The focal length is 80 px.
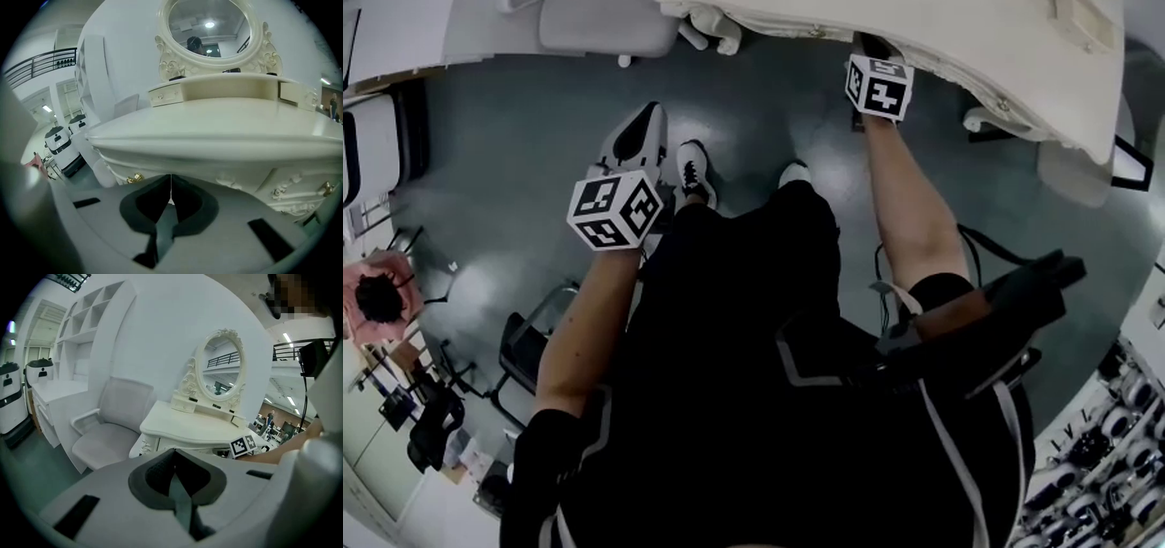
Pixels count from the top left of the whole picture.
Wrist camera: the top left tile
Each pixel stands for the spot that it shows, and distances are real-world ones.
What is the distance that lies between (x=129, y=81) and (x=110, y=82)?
1.311 feet

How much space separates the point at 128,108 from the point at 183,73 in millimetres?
505

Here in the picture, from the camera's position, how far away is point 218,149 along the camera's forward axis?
4.8 centimetres

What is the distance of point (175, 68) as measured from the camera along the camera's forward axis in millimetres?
343

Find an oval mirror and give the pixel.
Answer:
(211, 24)

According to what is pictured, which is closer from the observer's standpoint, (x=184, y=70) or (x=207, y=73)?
(x=207, y=73)

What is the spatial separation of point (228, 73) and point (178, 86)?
0.193 metres

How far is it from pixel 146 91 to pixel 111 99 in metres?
0.725

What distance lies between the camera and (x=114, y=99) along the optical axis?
2.615 feet

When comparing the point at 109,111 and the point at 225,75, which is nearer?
the point at 225,75

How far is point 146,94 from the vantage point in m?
0.565

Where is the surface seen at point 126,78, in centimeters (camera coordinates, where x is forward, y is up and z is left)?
(57.6, 51.7, 39.4)

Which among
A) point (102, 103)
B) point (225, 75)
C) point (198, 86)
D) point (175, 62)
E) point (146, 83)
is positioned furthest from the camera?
point (102, 103)

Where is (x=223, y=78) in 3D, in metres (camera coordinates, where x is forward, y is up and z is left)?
(0.221, 0.210, -0.190)

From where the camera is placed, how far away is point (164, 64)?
352 millimetres

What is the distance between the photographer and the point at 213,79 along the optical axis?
0.243m

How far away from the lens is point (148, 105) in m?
0.599

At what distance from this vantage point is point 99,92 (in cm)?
63.9
